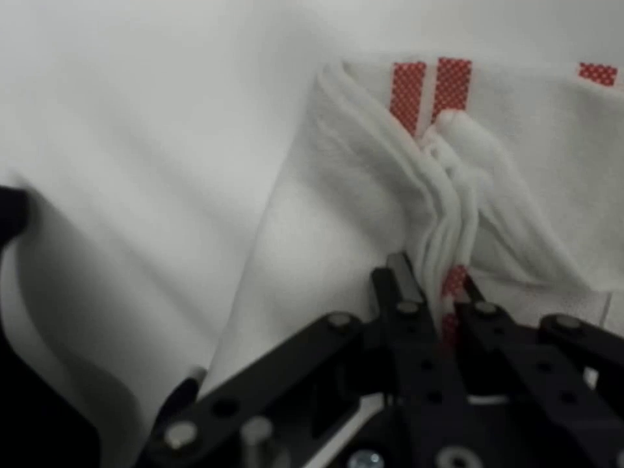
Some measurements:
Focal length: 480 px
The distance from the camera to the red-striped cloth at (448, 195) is 15 centimetres.
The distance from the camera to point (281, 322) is 18 centimetres.
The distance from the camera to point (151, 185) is 20 centimetres.
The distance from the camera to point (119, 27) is 18 centimetres.
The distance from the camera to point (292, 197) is 17 centimetres.
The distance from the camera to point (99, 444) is 25 centimetres.
